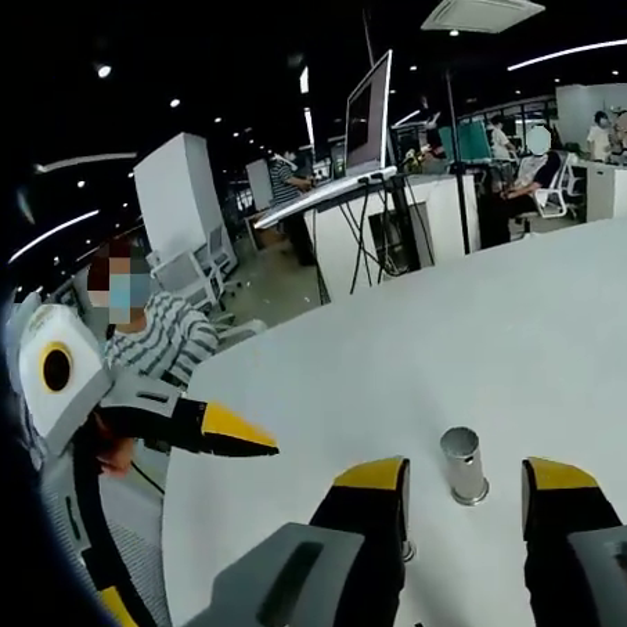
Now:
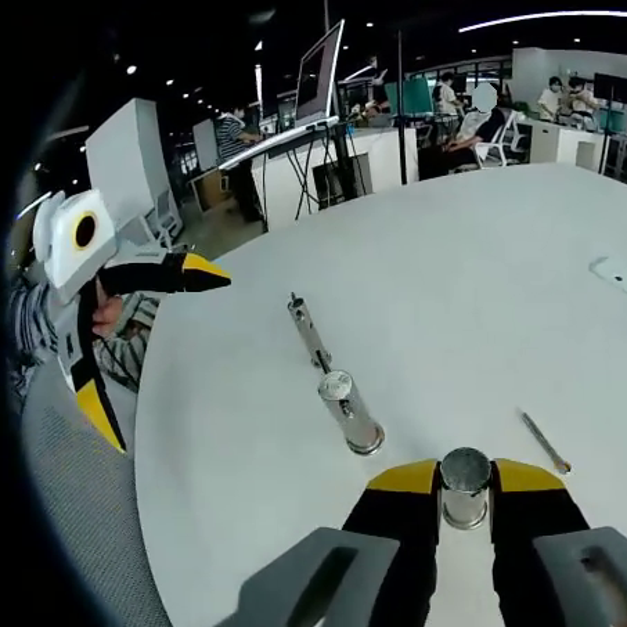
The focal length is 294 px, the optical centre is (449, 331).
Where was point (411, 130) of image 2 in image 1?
[469, 177]
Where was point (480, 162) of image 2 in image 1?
[541, 209]
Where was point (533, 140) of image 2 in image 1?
[589, 183]
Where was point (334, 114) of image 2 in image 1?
[390, 164]
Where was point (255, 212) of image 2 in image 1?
[310, 257]
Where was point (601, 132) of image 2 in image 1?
out of view
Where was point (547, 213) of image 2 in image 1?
out of view
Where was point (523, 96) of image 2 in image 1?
[572, 135]
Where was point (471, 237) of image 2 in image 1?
[577, 339]
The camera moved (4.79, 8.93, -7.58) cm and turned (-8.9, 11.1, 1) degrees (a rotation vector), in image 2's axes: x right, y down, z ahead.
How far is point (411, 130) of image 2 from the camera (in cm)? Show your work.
Same point in image 1: (469, 177)
Lens distortion: too large to triangulate
Estimated depth: about 166.7 cm
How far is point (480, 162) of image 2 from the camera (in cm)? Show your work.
Same point in image 1: (541, 209)
Lens distortion: too large to triangulate
Estimated depth: about 206.4 cm
